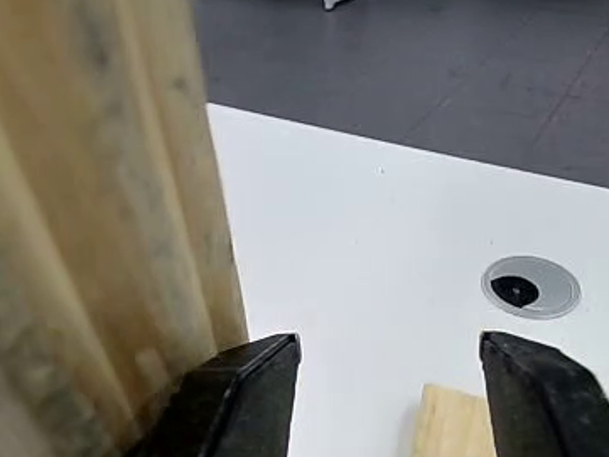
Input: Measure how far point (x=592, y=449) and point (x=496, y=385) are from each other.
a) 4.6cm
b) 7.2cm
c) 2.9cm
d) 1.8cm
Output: c) 2.9cm
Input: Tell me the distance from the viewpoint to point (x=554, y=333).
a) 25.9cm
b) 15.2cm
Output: a) 25.9cm
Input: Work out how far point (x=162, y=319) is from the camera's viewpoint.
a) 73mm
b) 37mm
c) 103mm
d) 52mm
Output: a) 73mm
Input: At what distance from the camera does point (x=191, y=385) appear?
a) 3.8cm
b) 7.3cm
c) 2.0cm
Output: b) 7.3cm
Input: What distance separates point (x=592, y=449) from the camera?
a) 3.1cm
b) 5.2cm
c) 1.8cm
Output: b) 5.2cm
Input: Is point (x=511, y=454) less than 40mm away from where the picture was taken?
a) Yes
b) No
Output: b) No
